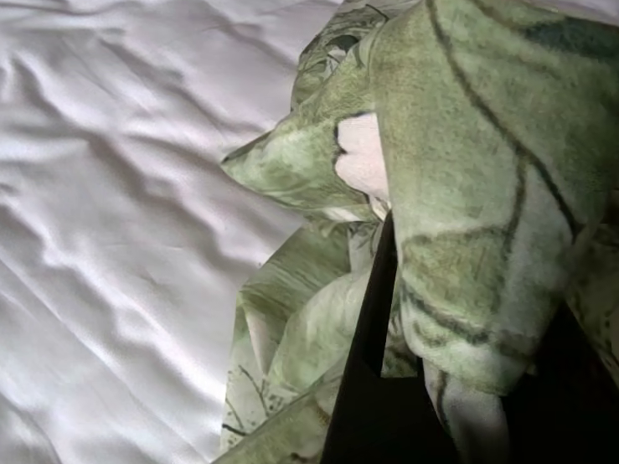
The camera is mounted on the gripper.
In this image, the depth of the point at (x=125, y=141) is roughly 346 millimetres.
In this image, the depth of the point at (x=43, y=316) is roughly 296 millimetres.
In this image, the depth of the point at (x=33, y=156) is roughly 348 millimetres.
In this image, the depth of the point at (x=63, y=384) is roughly 278 millimetres.
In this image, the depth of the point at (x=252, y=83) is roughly 362 millimetres.
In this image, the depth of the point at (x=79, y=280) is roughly 303 millimetres.
